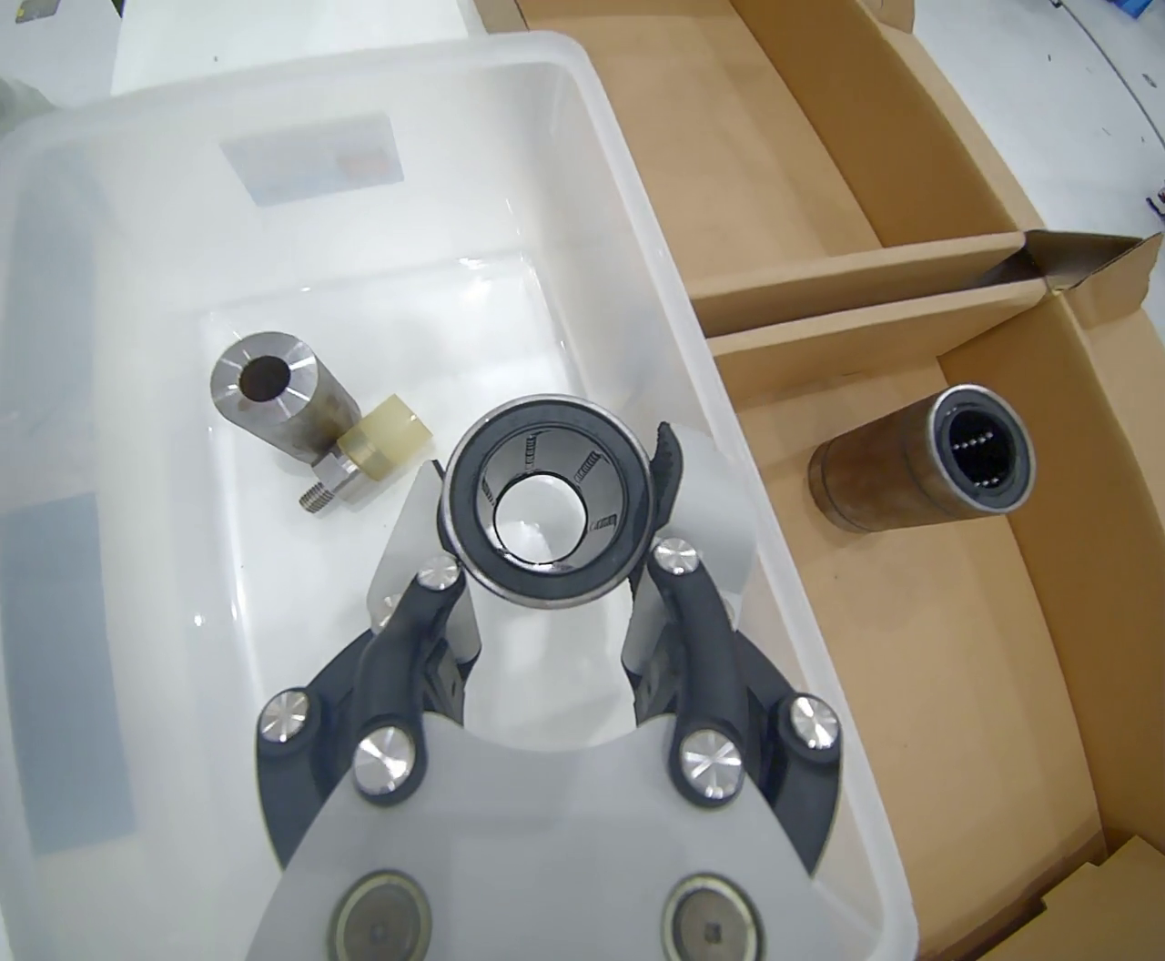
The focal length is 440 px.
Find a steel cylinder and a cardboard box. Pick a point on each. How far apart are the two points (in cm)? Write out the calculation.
Steel cylinder: pixel (928, 471), depth ≈ 15.5 cm
Cardboard box: pixel (863, 258), depth ≈ 18.2 cm
Offset in the image plane ≈ 9.2 cm
Depth offset = 18.2 - 15.5 = 2.7 cm
Distance = √(offset in the image plane² + depth offset²) = √(9.2² + 2.7²) = 9.6 cm
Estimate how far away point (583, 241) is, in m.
0.174
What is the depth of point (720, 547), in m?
0.096
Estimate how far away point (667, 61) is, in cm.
29.2
